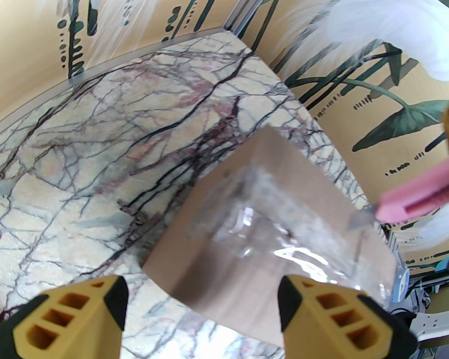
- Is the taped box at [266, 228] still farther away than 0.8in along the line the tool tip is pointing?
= Yes
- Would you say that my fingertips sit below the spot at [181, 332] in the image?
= No
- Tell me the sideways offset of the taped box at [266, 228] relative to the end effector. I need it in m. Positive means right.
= 0.042
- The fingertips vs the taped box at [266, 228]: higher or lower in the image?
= Lower
